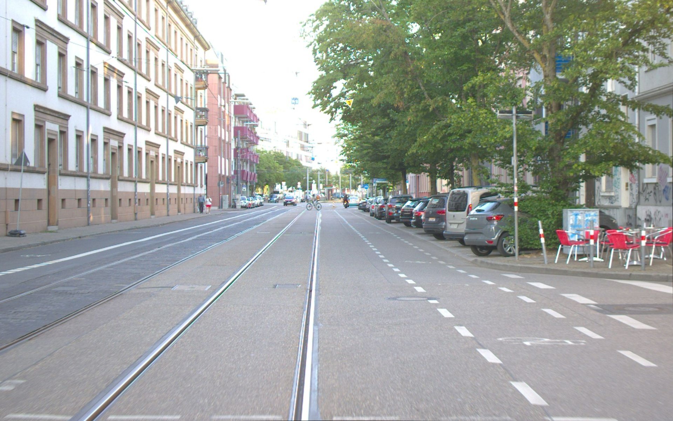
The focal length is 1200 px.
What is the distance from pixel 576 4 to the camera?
92.4 feet

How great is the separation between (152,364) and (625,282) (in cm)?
1238

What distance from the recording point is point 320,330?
1323 centimetres

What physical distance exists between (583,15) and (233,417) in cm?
2054

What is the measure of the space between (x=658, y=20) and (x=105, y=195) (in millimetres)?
37170

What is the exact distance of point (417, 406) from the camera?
8.60 metres

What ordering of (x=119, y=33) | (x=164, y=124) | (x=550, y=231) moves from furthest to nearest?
(x=164, y=124) > (x=119, y=33) > (x=550, y=231)

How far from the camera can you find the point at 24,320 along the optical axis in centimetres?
1469

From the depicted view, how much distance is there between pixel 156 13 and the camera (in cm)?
7348

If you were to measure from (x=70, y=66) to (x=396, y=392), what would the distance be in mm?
43067

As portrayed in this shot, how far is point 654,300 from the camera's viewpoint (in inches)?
673

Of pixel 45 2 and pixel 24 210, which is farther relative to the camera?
pixel 45 2

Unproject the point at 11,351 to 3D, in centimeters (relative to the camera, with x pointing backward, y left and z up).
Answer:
(-1188, 319, -142)

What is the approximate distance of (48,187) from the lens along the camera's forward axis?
45.5m

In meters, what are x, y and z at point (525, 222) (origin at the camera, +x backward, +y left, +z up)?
(-26.97, -4.30, -0.37)

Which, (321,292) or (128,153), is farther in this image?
(128,153)

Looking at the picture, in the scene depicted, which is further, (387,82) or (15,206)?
(387,82)

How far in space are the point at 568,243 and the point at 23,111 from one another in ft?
70.4

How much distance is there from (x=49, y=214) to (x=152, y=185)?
26.3m

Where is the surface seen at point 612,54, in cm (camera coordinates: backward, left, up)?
(-2481, -574, 311)

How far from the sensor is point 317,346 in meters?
12.3

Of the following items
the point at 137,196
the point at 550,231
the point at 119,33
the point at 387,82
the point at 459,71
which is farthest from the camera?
the point at 137,196

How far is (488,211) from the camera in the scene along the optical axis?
3028 cm
